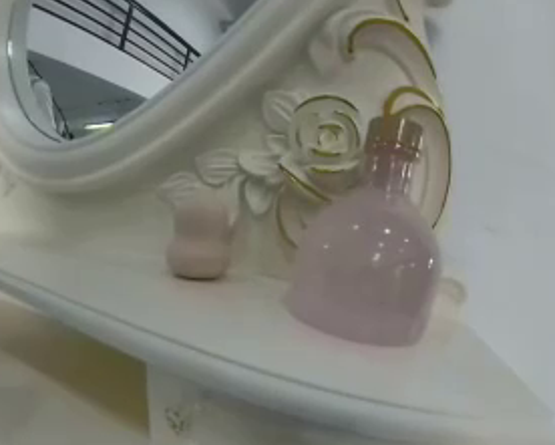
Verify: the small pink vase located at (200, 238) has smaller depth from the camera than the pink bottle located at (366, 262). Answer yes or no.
no
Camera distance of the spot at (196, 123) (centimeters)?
23.6 cm
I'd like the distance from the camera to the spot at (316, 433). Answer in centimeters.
10.1 cm
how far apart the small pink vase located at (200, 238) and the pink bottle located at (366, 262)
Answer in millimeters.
108 mm
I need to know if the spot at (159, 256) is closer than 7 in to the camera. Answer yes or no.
no
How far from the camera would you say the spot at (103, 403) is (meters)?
0.171 m
